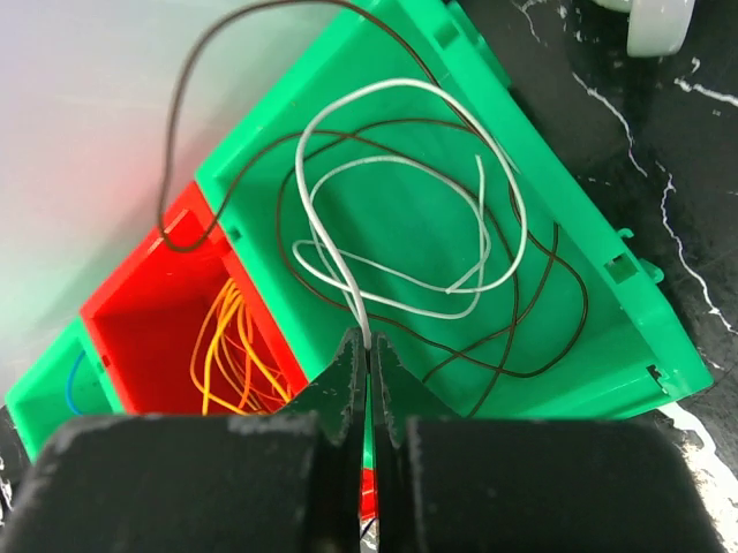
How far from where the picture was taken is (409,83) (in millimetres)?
170

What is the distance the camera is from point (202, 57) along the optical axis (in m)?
0.179

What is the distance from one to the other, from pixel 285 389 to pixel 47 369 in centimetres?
15.1

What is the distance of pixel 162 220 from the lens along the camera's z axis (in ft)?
0.702

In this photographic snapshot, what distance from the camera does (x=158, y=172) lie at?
236 mm

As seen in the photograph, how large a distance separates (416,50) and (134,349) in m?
0.214

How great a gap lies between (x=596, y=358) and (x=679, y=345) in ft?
0.159

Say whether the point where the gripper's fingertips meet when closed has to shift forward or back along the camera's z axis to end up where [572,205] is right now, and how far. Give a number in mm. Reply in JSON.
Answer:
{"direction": "back", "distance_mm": 19}

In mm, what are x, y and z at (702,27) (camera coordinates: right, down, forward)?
(128, -99, 174)

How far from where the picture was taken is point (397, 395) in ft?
0.295

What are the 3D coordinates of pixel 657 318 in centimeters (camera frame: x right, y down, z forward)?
(8.0, 1.0, 12.6)

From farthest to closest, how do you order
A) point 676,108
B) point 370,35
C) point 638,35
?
1. point 676,108
2. point 370,35
3. point 638,35

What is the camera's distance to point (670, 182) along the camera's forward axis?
0.184 metres

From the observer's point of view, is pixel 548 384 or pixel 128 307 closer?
pixel 548 384

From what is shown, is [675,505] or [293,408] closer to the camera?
[675,505]

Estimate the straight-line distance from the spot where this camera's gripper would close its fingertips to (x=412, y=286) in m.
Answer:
0.093

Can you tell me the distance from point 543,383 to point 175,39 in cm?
20.1

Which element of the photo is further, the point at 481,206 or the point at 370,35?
the point at 481,206

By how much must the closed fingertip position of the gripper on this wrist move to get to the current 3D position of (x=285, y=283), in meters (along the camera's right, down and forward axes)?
(-0.035, -0.018, 0.039)

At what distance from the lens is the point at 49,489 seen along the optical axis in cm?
3.1

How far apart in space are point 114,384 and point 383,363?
19.8 centimetres

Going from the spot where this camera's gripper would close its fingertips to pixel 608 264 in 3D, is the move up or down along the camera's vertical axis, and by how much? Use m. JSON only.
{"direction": "up", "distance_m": 0.024}

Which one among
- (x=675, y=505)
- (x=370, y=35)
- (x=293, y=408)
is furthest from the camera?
(x=370, y=35)

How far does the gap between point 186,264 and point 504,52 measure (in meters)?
0.195

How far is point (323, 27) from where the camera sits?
19.7 centimetres

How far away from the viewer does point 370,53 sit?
0.168 metres

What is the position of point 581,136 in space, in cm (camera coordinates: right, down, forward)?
(9.2, -6.4, 19.7)
